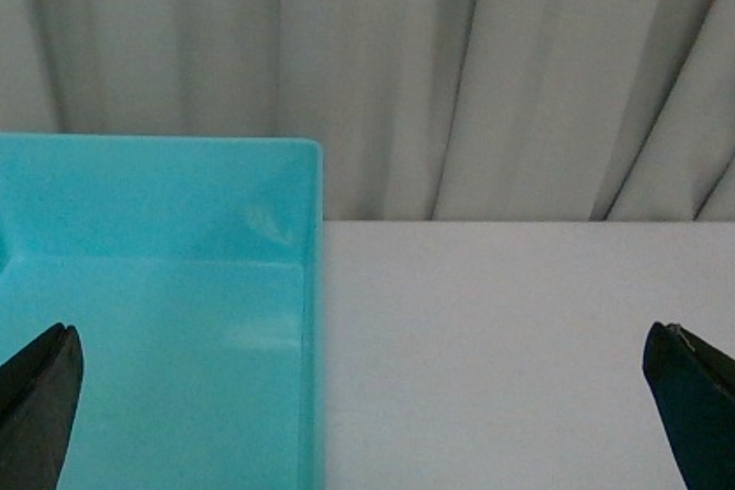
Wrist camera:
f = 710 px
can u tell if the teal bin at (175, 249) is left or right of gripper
Horizontally, the teal bin is offset from the gripper to the left.

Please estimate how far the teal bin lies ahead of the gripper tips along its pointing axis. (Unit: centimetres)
Along where the gripper points, the separation between its tips and the teal bin is 34.2 centimeters.

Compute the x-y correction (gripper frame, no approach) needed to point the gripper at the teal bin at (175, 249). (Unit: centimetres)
To center the teal bin at (175, 249) on the tool axis, the gripper moves 9.2 centimeters left and 23.0 centimeters down.

